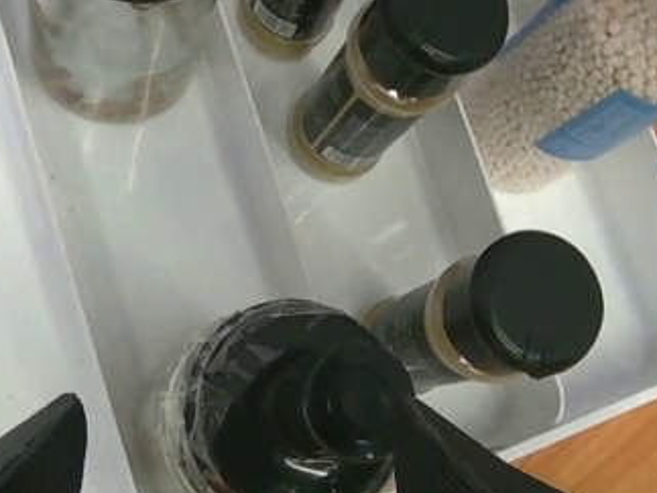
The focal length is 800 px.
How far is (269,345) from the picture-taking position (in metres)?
0.19

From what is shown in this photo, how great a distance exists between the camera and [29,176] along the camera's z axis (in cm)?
29.2

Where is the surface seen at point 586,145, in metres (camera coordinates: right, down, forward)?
(0.094, -0.036, 0.309)

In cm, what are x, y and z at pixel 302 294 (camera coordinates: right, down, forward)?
(-1.0, 1.8, 29.9)

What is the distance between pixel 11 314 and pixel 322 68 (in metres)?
0.16

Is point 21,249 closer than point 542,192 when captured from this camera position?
Yes

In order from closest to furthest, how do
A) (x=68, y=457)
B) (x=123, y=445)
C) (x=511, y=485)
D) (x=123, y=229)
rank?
(x=511, y=485)
(x=68, y=457)
(x=123, y=445)
(x=123, y=229)

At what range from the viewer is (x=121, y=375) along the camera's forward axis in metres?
0.28

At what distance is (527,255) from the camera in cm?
23.0

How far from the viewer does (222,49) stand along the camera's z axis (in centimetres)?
30.8

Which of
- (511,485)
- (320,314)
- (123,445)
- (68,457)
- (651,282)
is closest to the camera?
(511,485)

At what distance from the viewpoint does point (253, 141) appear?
303 millimetres

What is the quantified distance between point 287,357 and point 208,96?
0.568ft

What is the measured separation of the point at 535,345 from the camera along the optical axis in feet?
0.73

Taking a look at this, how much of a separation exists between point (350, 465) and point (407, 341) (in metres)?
0.09

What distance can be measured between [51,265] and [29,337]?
1.10 inches

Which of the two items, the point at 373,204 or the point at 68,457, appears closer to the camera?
the point at 68,457

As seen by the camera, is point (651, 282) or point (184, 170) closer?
point (184, 170)

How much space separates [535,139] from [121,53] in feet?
0.52

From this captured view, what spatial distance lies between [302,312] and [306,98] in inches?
5.41

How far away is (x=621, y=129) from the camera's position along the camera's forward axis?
29.5 cm

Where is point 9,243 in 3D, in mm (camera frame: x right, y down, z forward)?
(-118, -1, 284)

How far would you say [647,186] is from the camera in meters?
0.35
